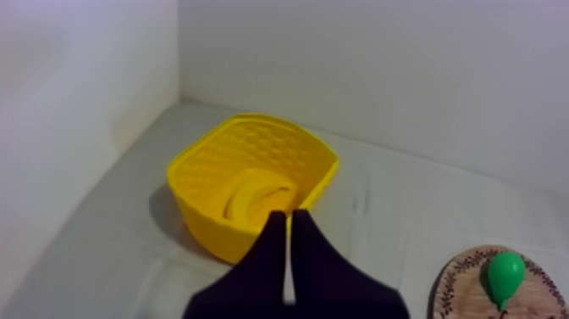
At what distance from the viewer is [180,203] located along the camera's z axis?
400mm

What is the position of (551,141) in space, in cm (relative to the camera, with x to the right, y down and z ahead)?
(65.3, -5.1, 60.1)

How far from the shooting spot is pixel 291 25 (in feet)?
2.06

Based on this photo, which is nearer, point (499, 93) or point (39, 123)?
point (39, 123)

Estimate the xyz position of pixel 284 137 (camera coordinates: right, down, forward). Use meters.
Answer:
(0.000, -0.042, 0.550)

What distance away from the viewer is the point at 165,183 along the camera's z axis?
555 millimetres

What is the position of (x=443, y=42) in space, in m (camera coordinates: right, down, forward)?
(0.317, -0.237, 0.567)

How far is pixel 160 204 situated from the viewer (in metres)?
0.52

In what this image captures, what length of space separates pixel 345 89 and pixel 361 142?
128 millimetres

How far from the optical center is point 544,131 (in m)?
0.59

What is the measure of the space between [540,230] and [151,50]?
952mm

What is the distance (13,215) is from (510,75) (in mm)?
936

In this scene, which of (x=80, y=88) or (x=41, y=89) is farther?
(x=80, y=88)

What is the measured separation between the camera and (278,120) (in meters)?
0.54

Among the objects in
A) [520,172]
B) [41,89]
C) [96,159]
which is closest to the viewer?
[41,89]

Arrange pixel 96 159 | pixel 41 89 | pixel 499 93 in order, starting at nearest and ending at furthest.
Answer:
pixel 41 89 < pixel 96 159 < pixel 499 93

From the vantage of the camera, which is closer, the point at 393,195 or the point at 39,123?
the point at 39,123

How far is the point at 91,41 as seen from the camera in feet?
1.45

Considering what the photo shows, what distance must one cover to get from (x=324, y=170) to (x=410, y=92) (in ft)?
0.96

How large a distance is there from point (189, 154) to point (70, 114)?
21.7 centimetres

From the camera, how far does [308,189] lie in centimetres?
54.9

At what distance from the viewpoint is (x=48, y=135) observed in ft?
1.32

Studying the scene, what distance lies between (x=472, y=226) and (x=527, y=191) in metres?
0.28
